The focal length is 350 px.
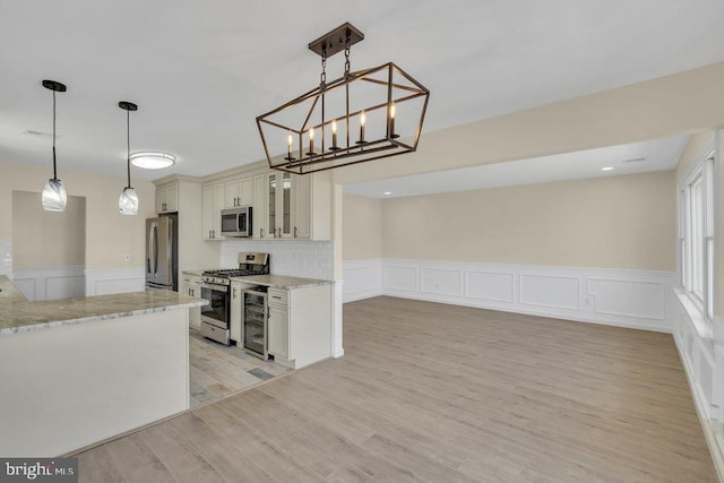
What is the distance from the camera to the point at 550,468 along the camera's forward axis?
2143 mm

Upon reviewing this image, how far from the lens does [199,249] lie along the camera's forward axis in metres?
5.57

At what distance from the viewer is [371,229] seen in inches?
334

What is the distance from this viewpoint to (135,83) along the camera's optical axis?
91.0 inches

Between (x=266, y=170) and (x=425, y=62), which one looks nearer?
(x=425, y=62)

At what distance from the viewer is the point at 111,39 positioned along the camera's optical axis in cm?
180

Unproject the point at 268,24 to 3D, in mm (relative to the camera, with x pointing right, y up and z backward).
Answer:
(-445, 1035, -1667)

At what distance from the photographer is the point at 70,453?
2266 millimetres

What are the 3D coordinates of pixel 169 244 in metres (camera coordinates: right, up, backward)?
(-2.90, -0.05, -5.27)

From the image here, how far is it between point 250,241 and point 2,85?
10.8 ft

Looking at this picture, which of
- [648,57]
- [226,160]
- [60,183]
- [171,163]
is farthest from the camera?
[226,160]

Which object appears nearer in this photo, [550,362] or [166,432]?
[166,432]

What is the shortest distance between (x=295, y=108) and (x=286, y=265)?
100 inches

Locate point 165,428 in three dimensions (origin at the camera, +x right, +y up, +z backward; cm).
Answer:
(-145, -138, -258)

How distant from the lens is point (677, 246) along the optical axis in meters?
4.70

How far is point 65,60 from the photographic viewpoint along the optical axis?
2.02 meters

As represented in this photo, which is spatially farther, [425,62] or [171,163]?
[171,163]

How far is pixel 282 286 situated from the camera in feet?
12.3

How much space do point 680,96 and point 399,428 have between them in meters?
2.87

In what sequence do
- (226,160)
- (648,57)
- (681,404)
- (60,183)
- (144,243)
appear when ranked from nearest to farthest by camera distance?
(648,57) → (60,183) → (681,404) → (226,160) → (144,243)

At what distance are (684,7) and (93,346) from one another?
150 inches

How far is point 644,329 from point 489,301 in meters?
2.42

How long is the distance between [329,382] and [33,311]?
7.71 feet
